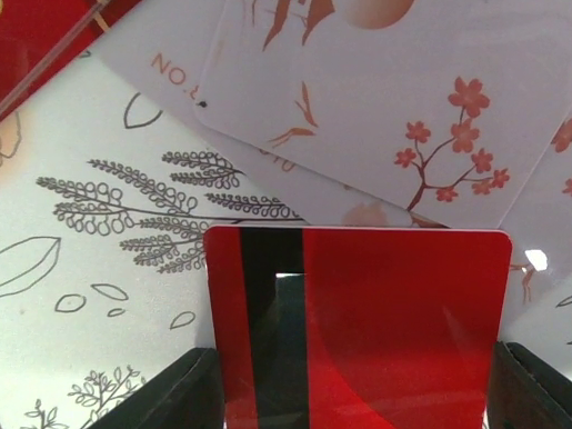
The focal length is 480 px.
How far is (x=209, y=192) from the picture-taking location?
0.273 feet

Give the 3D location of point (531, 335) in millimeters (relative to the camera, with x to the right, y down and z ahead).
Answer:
(47, 23, 87)

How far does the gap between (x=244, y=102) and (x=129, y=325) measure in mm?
50

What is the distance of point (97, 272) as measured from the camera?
0.093 meters

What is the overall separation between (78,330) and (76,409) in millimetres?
21

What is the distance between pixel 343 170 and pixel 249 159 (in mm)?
16

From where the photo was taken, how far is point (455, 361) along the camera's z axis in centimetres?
9.0

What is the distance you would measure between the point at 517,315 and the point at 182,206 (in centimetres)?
6.4

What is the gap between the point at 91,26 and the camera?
0.074 m

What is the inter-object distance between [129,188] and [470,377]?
0.073 m

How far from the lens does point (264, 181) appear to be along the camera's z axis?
0.266ft

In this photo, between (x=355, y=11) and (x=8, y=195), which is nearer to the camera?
(x=355, y=11)

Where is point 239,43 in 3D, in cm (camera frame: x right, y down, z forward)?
(-0.7, -2.6, 7.3)

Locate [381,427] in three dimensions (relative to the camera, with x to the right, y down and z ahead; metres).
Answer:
(0.020, 0.045, 0.099)

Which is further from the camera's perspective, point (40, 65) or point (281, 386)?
point (281, 386)

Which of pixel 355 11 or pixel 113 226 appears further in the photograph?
pixel 113 226

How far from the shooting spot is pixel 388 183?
7.8cm

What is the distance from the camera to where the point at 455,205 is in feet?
0.256

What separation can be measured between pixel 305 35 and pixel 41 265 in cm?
6.4

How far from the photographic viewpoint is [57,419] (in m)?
0.110

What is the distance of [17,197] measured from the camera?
0.089 meters
